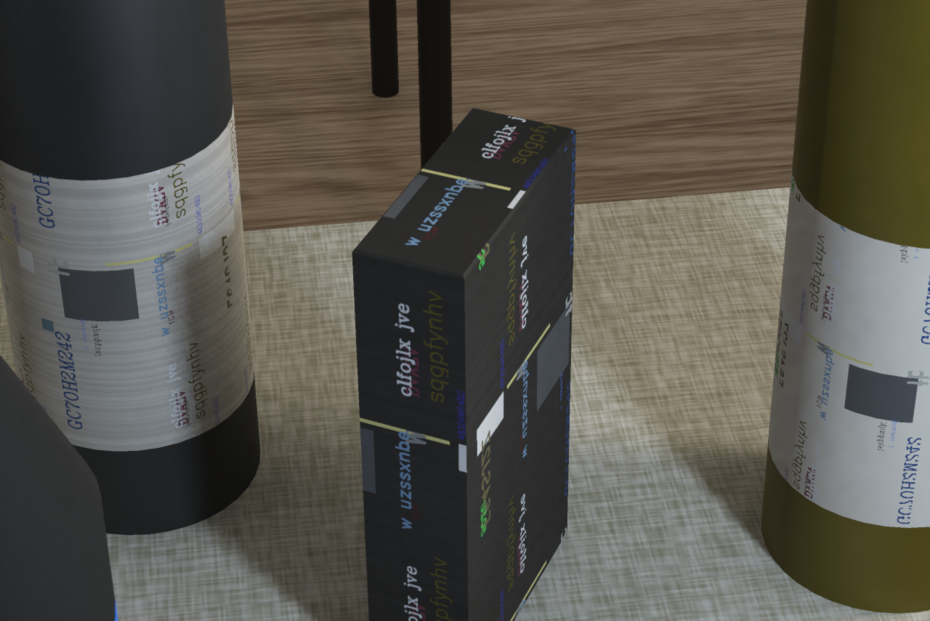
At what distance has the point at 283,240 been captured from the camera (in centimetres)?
99.6

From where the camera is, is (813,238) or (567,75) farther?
(567,75)

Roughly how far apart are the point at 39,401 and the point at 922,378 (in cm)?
31.3

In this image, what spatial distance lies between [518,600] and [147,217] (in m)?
0.187

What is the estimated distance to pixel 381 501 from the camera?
2.396 feet

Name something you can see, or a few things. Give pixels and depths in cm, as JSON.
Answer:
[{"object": "box", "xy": [468, 374], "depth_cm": 68.8}]

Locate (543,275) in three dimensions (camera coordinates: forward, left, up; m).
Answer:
(0.736, -0.026, 0.011)

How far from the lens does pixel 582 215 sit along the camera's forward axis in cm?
101.0

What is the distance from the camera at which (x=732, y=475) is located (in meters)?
0.860

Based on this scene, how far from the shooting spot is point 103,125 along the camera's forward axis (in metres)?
0.734

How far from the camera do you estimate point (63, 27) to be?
71.3 centimetres

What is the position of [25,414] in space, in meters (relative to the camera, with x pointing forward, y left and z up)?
(0.540, 0.105, -0.025)

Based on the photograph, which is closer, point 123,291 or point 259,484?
point 123,291

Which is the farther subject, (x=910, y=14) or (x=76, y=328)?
(x=76, y=328)

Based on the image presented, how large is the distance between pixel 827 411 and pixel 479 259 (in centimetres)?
15.5

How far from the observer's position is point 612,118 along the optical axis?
2.281 m

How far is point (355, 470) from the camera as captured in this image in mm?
865

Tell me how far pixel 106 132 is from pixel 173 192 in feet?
0.114
